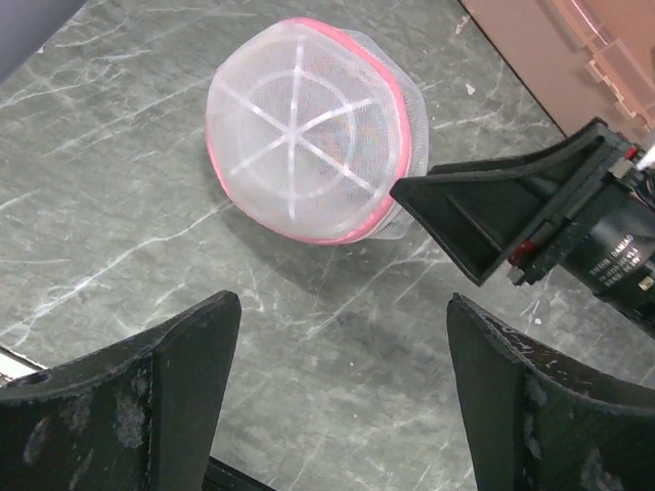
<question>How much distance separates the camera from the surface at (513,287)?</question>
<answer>44.5 centimetres</answer>
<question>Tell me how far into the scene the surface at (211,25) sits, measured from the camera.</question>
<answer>40.5 centimetres</answer>
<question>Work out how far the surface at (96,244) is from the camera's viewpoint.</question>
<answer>35.6 centimetres</answer>
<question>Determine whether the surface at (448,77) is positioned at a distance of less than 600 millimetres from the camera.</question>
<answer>Yes</answer>
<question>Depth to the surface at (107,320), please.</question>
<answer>35.0 centimetres</answer>
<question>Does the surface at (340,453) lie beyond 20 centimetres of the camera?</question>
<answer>Yes</answer>
